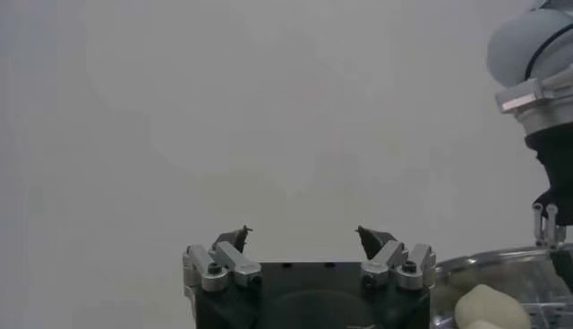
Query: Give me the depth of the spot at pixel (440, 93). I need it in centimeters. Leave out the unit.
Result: 56.3
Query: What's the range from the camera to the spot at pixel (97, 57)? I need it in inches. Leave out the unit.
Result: 20.3
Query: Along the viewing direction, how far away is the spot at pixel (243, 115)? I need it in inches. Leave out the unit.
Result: 21.1
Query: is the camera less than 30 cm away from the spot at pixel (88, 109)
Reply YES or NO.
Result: NO.
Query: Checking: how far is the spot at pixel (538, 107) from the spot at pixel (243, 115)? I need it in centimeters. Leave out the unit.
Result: 41.7
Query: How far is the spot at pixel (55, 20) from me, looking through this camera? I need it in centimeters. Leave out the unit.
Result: 51.2
